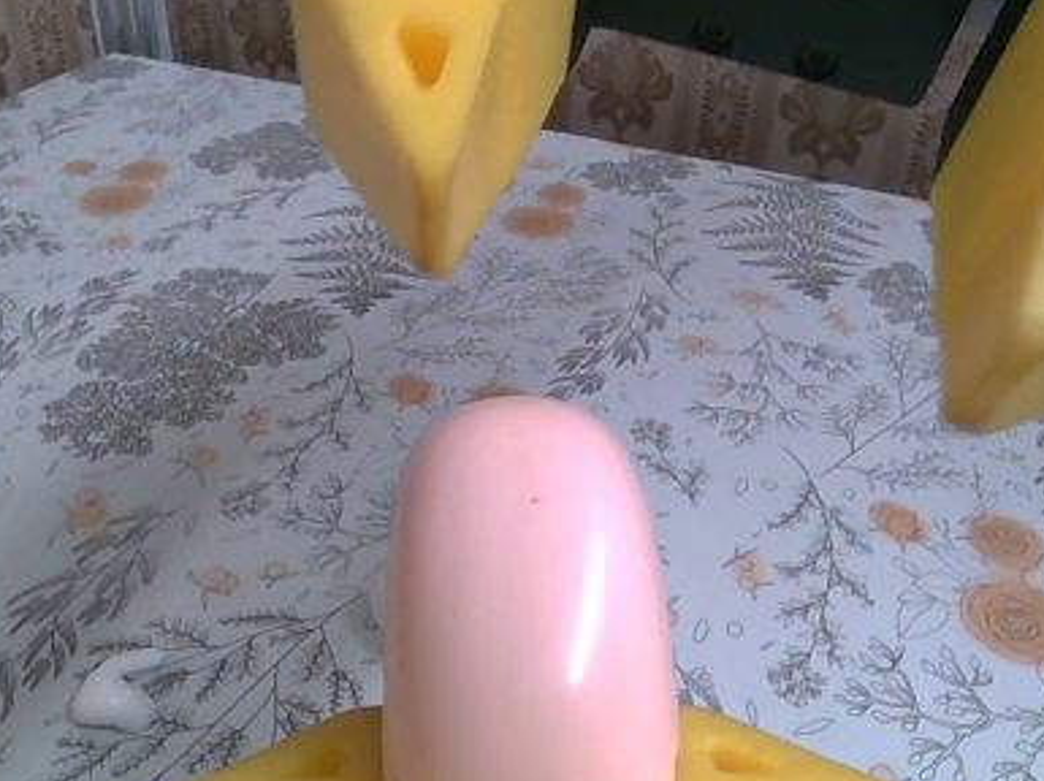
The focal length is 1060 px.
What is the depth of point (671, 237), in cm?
58.2
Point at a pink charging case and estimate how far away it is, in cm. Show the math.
Location: (530, 717)
Endpoints: (383, 713), (676, 713)
Span in the image = 676 - 383 = 293 px
Actual span ≈ 1.9 cm
Distance from the camera = focal length × actual span / span in the image = 1060 × 1.9 / 293 = 6.9 cm
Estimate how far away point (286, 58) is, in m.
0.817
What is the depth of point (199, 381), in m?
0.454
